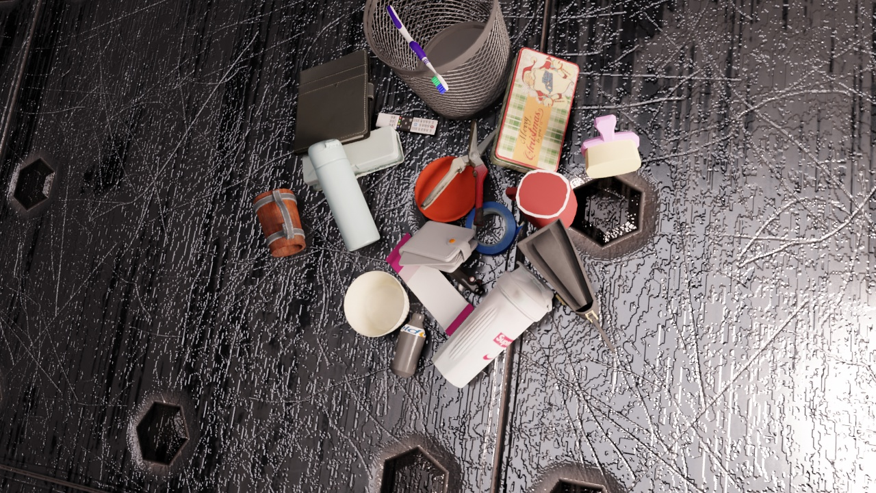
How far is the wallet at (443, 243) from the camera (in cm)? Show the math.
Opposite edges: (404, 243), (471, 253)
Physical span across the view: about 11.6 cm
Span in pixels = sqrt((471 - 404)^2 + (253 - 243)^2) = 68 px
Focal length: about 630 px
Depth = focal length * physical span / span in pixels = 630 * 11.6 / 68 = 107.5 cm
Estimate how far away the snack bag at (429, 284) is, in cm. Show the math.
Opposite edges: (395, 247), (462, 322)
Physical span across the view: about 17.9 cm
Span in pixels = sqrt((462 - 395)^2 + (322 - 247)^2) = 101 px
Depth = focal length * physical span / span in pixels = 630 * 17.9 / 101 = 111.7 cm
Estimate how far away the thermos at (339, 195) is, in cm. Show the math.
Opposite edges: (322, 141), (365, 246)
Physical span across the view: about 20.8 cm
Span in pixels = sqrt((365 - 322)^2 + (246 - 141)^2) = 113 px
Depth = focal length * physical span / span in pixels = 630 * 20.8 / 113 = 116.0 cm
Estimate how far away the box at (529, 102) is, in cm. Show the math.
Opposite edges: (549, 54), (521, 172)
Physical span across the view: about 20.7 cm
Span in pixels = sqrt((549 - 521)^2 + (172 - 54)^2) = 121 px
Depth = focal length * physical span / span in pixels = 630 * 20.7 / 121 = 107.8 cm
